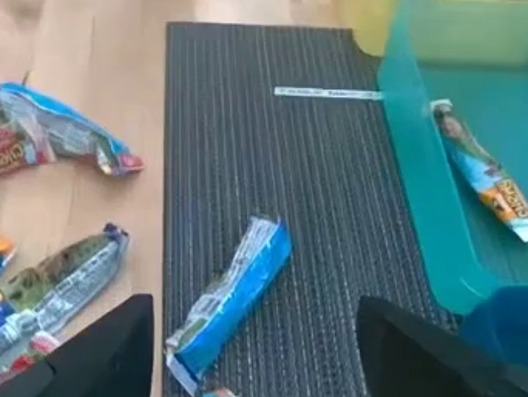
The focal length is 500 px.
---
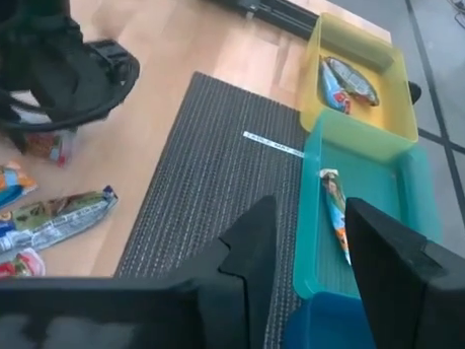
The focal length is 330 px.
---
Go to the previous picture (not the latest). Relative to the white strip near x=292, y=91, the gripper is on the left.
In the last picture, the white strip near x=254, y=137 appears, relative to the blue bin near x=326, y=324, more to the left.
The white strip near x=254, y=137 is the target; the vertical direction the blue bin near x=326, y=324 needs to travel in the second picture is up.
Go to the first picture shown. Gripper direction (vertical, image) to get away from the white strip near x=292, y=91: down.
